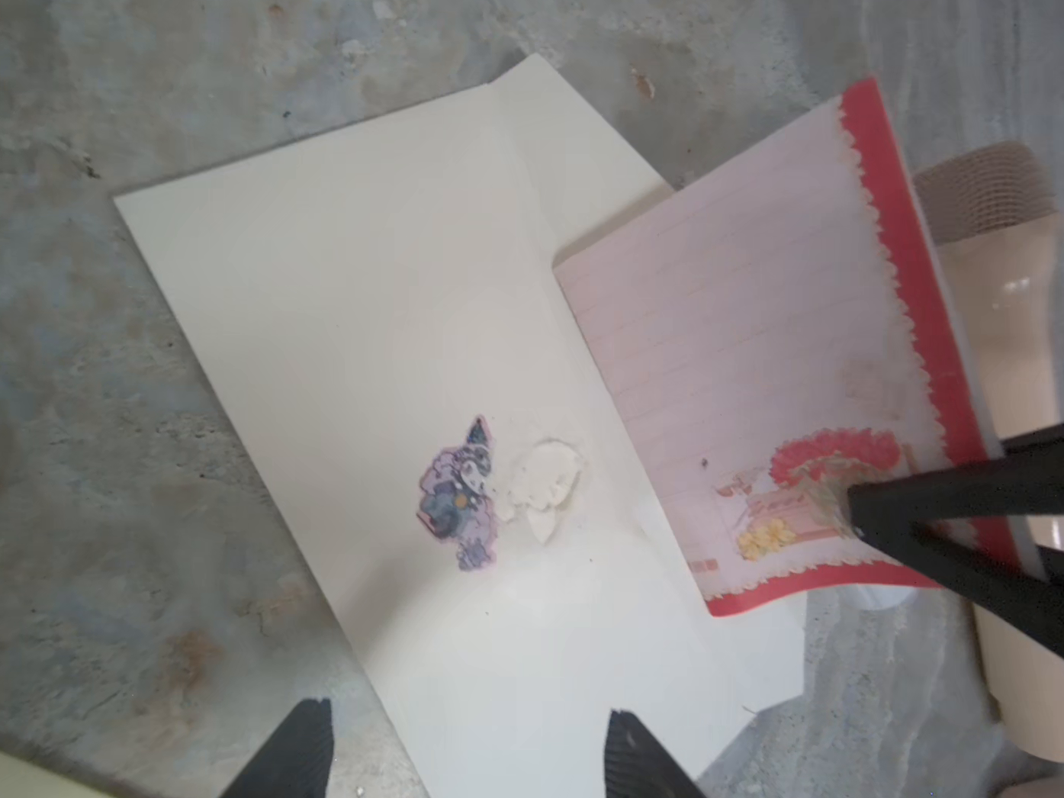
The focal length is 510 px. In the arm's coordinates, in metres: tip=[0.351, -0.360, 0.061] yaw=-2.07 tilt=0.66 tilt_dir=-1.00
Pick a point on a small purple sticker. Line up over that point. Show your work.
Small purple sticker: at (462, 496)
Going straight down, the gripper lands at: (398, 649)
Gap right in the image ≈ 0.019 m
Gap up in the image ≈ 0.039 m
Image right, in the arm's axes = (cos(yaw), sin(yaw)) = (cos(-2.07), sin(-2.07)) = (-0.479, -0.878)
Image up, in the arm's axes = (-sin(yaw), cos(yaw)) = (0.878, -0.479)
Move = gap right * image right + gap up * image up = 0.019 * (-0.479, -0.878) + 0.039 * (0.878, -0.479) = (0.025, -0.035) m
New position = tip + move = (0.351, -0.360) + (0.025, -0.035) = (0.376, -0.395) m
Length of the move = sqrt(0.025^2 + (-0.035)^2) = 0.043 m
Already lined up (within 0.02 m)? 0.043 >= 0.02, so no
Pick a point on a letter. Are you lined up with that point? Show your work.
Letter: at (734, 324)
Going straight down, the gripper lands at: (398, 649)
Gap right in the image ≈ 0.091 m
Gap up in the image ≈ 0.085 m
Image right, in the arm's axes = (cos(yaw), sin(yaw)) = (cos(-2.07), sin(-2.07)) = (-0.479, -0.878)
Image up, in the arm's axes = (-sin(yaw), cos(yaw)) = (0.878, -0.479)
Move = gap right * image right + gap up * image up = 0.091 * (-0.479, -0.878) + 0.085 * (0.878, -0.479) = (0.031, -0.121) m
New position = tip + move = (0.351, -0.360) + (0.031, -0.121) = (0.382, -0.481) m
Length of the move = sqrt(0.031^2 + (-0.121)^2) = 0.125 m
Lined up (within 0.02 m)? 0.125 >= 0.02, so no
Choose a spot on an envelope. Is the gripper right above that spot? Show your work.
Envelope: at (378, 301)
Going straight down, the gripper lands at: (398, 649)
Gap right in the image ≈ -0.007 m
Gap up in the image ≈ 0.090 m
Image right, in the arm's axes = (cos(yaw), sin(yaw)) = (cos(-2.07), sin(-2.07)) = (-0.479, -0.878)
Image up, in the arm's axes = (-sin(yaw), cos(yaw)) = (0.878, -0.479)
Move = gap right * image right + gap up * image up = -0.007 * (-0.479, -0.878) + 0.090 * (0.878, -0.479) = (0.082, -0.037) m
New position = tip + move = (0.351, -0.360) + (0.082, -0.037) = (0.433, -0.397) m
Length of the move = sqrt(0.082^2 + (-0.037)^2) = 0.090 m
Lined up (within 0.02 m)? 0.090 >= 0.02, so no
